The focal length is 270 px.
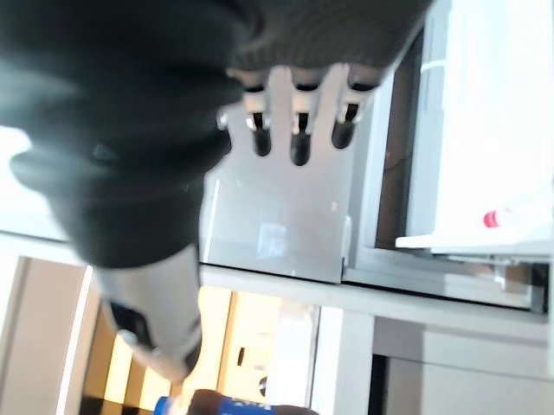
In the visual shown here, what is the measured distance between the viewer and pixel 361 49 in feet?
0.241

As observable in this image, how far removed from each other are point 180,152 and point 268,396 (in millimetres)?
681

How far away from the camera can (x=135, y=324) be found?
0.320 feet

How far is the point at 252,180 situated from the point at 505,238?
1.067 feet

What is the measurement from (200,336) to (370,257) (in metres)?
0.406

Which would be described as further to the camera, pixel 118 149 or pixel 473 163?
pixel 473 163

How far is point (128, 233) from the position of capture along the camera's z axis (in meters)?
0.075

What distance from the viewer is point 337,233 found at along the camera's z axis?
0.434 metres

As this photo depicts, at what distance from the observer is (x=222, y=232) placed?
44.7cm

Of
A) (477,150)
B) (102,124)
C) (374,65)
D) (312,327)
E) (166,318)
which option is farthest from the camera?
(312,327)

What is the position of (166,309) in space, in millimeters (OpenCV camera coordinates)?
(-36, 32, 98)

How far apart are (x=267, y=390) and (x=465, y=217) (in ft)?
1.716

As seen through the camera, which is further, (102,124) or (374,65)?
(374,65)

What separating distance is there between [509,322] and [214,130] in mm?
474

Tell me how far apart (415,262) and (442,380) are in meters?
0.171

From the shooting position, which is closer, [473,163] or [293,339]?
[473,163]

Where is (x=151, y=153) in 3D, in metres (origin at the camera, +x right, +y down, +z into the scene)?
(-0.026, -0.015, 0.062)

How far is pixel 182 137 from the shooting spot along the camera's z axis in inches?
2.45

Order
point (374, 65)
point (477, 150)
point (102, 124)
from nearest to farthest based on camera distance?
point (102, 124)
point (374, 65)
point (477, 150)

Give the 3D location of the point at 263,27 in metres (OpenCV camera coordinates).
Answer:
(0.000, -0.044, 0.063)

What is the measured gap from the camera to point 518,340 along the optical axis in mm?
368

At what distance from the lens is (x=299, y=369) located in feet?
1.990

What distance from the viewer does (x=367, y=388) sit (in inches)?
13.71
